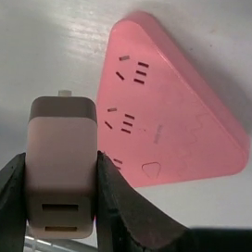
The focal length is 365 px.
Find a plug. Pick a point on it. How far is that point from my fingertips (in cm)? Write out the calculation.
Where the fingertips would meet: at (62, 163), depth ~ 14.9 cm
Plug: at (61, 167), depth ~ 12.9 cm
Ahead = object depth - fingertip depth = 12.9 - 14.9 = -2.0 cm
Right of the fingertips ~ 0.1 cm
Down from the fingertips ~ -0.1 cm
Distance = sqrt(ahead**2 + right**2 + down**2) = sqrt((-2.0)**2 + 0.1**2 + (-0.1)**2) = 2.0 cm
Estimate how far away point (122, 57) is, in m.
0.25
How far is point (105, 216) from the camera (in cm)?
8.4
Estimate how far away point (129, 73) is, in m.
0.26
